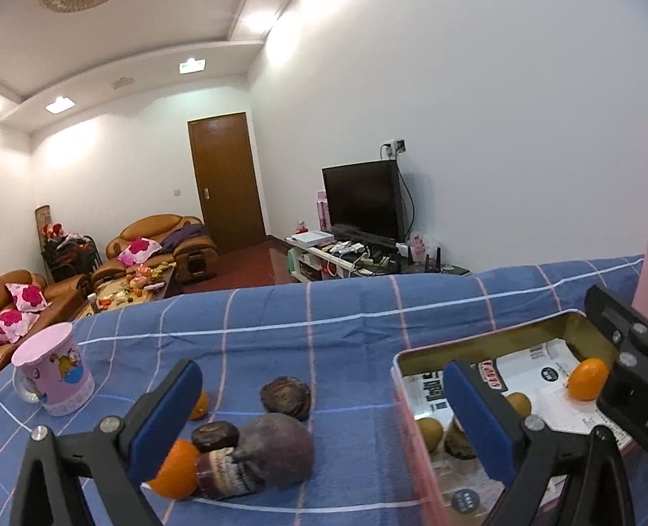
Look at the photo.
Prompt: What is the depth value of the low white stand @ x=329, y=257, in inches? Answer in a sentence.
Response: Measured from the camera, the low white stand @ x=329, y=257 is 70.5 inches away.

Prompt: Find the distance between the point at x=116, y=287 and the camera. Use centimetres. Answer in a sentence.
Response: Along the camera's viewing axis, the point at x=116, y=287 is 173.3 centimetres out.

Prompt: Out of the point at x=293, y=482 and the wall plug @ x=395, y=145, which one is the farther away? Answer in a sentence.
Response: In this photo, of the point at x=293, y=482 and the wall plug @ x=395, y=145, the more distant one is the wall plug @ x=395, y=145.

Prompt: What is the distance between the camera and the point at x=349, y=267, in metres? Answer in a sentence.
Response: The camera sees the point at x=349, y=267 at a depth of 1.573 metres.

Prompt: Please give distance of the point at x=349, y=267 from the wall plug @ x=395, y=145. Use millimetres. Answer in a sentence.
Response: The real-world distance between the point at x=349, y=267 and the wall plug @ x=395, y=145 is approximately 744 millimetres.

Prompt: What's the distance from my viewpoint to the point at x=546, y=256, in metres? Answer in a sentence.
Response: The point at x=546, y=256 sits 0.896 metres from the camera.

